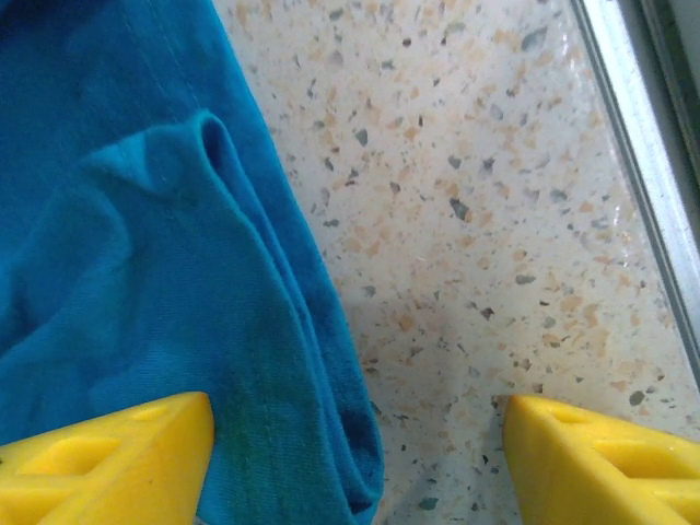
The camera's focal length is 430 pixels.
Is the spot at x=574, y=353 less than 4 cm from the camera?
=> no
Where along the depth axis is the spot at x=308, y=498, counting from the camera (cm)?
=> The camera is 8.3 cm from the spot at x=308, y=498.
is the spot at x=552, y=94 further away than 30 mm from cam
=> yes
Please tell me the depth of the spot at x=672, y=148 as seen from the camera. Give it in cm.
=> About 7.4 cm from the camera.
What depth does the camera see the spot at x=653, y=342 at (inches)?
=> That's 3.3 in.
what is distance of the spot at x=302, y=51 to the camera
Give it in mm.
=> Its depth is about 85 mm.
